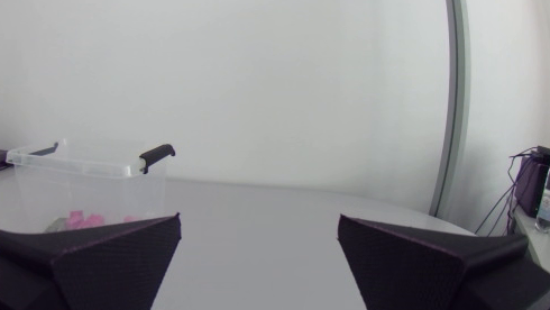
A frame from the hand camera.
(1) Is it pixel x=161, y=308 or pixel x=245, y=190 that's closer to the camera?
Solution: pixel x=161, y=308
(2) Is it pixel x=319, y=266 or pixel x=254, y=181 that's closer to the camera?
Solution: pixel x=319, y=266
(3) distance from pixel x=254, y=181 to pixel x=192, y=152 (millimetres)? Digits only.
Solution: 217
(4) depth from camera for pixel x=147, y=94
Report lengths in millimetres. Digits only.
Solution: 727
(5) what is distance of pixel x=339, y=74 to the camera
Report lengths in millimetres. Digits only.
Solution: 759
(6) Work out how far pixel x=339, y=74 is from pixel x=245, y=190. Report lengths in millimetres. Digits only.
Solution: 461
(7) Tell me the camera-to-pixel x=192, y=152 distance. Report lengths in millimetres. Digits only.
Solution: 777
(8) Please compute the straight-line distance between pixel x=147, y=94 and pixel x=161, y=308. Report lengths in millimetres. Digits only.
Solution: 662
